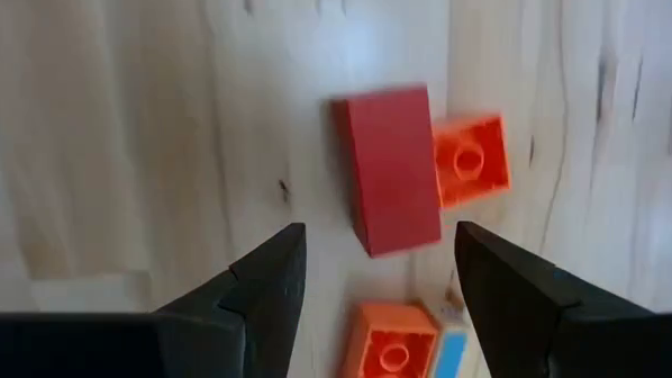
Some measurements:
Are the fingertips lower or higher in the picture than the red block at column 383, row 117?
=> lower
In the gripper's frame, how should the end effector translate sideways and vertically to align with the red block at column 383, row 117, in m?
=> 0.003 meters to the right, 0.031 meters up
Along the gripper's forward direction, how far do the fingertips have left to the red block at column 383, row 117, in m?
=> 0.029 meters
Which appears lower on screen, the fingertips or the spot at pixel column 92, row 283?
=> the spot at pixel column 92, row 283
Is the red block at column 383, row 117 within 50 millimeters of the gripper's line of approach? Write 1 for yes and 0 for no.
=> 1
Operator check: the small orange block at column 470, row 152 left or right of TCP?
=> right
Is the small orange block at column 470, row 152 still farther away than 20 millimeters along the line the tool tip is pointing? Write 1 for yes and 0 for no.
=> 1
